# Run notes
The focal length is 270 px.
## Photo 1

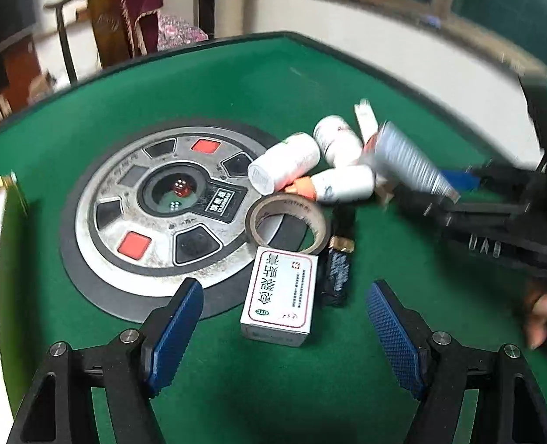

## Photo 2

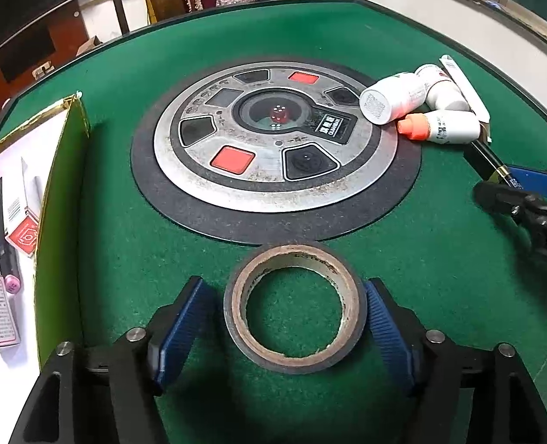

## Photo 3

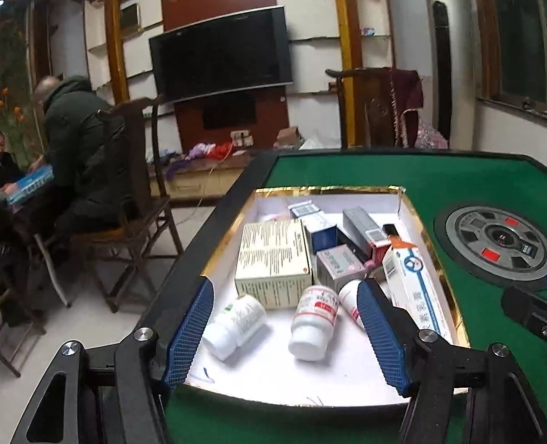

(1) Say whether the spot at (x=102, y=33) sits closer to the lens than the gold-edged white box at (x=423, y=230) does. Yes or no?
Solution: No.
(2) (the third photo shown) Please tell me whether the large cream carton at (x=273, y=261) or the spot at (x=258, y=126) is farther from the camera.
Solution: The spot at (x=258, y=126).
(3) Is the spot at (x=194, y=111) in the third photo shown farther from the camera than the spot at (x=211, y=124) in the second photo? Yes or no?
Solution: Yes.
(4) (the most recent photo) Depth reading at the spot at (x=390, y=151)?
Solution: 64.2 cm.
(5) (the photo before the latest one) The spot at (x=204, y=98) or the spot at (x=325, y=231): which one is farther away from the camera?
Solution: The spot at (x=204, y=98).
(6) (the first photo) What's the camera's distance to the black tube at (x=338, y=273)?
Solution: 16.2 cm.
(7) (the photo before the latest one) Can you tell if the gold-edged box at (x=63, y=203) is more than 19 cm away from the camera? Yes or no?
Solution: No.
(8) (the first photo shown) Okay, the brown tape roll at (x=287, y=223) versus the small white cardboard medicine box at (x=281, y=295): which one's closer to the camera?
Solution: The small white cardboard medicine box.
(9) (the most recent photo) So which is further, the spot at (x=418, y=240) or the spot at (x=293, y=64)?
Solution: The spot at (x=293, y=64).
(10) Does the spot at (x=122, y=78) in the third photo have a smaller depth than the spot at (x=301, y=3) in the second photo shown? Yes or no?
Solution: No.
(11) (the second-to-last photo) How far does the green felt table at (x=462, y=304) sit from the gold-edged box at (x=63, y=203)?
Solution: 23.4 cm.
